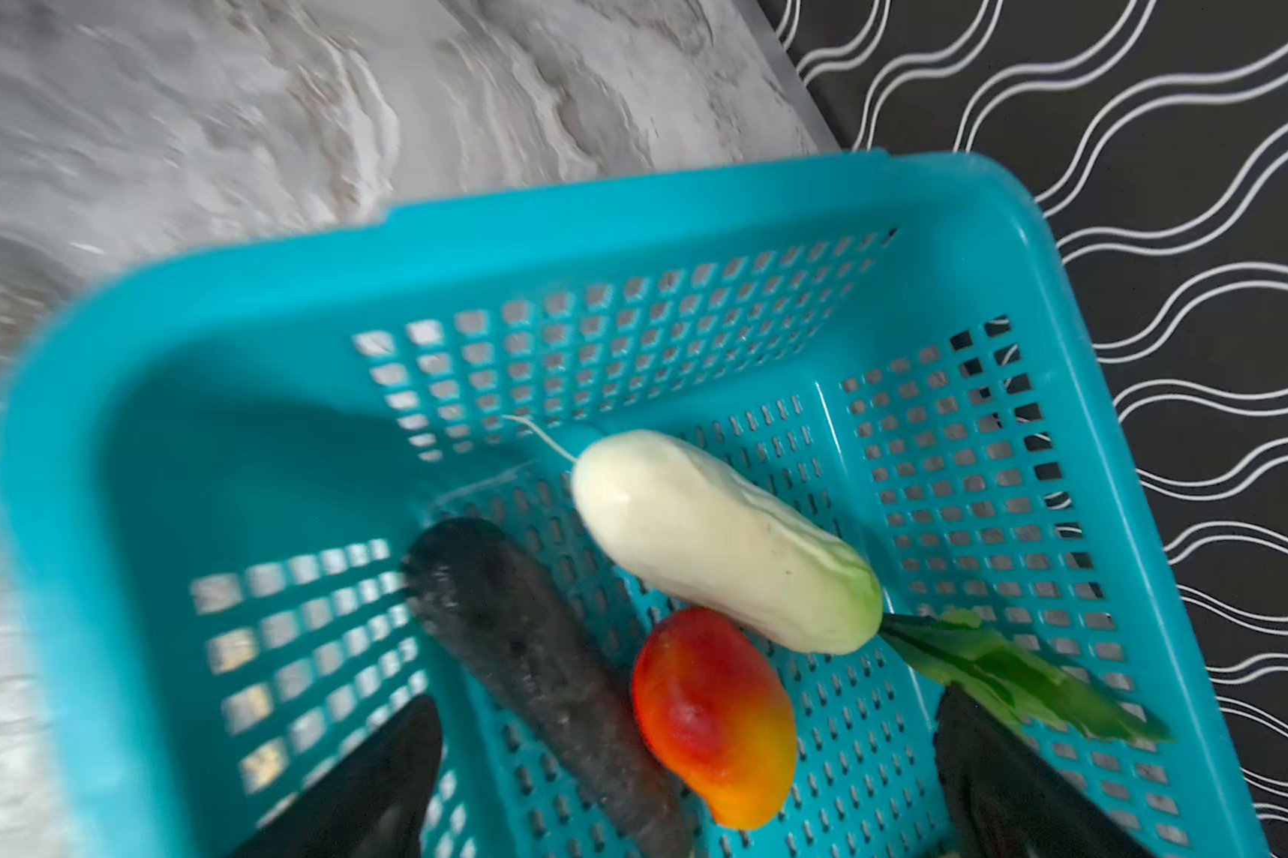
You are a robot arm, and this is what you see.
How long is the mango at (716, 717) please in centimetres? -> 7.1 centimetres
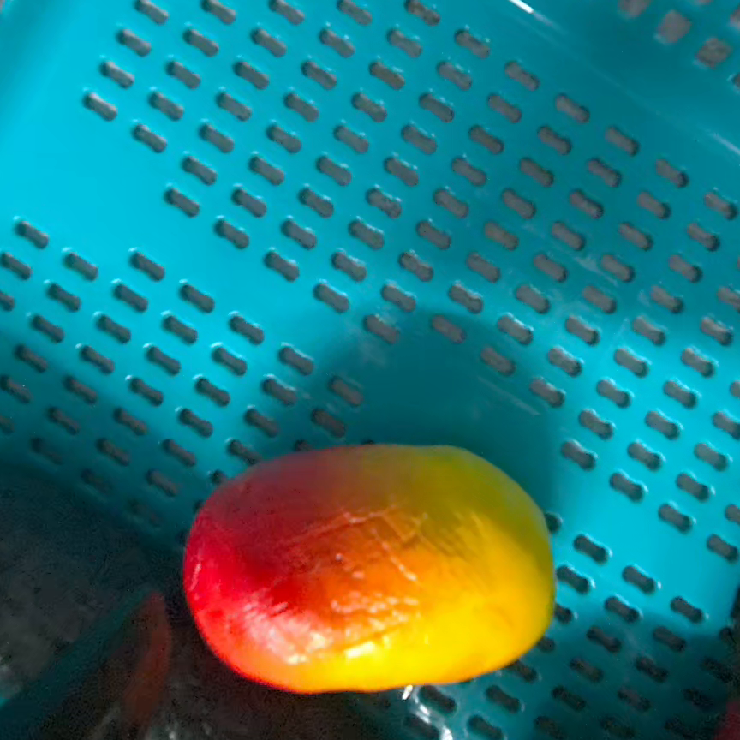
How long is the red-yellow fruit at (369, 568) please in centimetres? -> 7.7 centimetres
